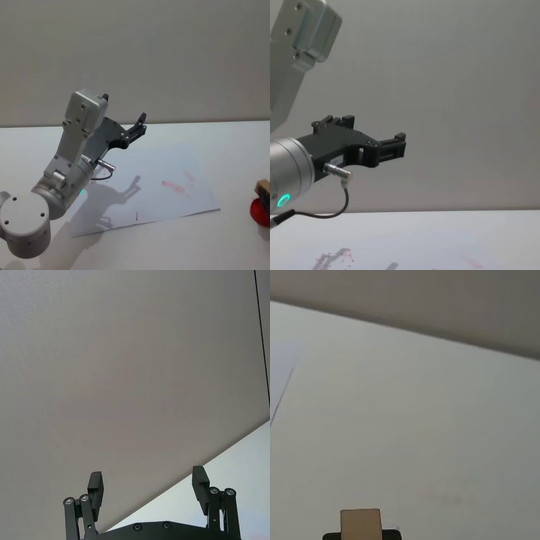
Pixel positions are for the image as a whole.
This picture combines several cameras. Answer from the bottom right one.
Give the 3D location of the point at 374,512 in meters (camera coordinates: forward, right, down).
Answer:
(0.162, -0.013, 0.046)

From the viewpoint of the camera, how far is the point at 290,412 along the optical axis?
297 mm

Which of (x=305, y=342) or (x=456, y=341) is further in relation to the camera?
(x=456, y=341)

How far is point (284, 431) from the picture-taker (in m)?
0.28

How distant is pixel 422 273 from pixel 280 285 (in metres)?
0.14

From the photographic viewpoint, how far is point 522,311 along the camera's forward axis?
14.34 inches

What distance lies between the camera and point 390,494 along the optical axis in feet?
0.84

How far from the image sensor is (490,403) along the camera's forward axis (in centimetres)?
33.9

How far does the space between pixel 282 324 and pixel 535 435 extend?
247 millimetres

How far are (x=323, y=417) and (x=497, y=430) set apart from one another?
13.8cm

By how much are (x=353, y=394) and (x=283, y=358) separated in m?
0.07

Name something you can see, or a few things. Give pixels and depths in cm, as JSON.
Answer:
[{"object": "white table", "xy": [480, 445], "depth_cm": 30.5}]

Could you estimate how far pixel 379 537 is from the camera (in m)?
0.15

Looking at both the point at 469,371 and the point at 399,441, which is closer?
the point at 399,441

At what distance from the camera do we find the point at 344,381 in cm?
33.0

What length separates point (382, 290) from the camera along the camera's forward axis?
0.37 metres

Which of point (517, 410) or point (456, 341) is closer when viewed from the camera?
point (517, 410)

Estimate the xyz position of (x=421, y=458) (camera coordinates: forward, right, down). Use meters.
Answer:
(0.286, 0.012, 0.040)
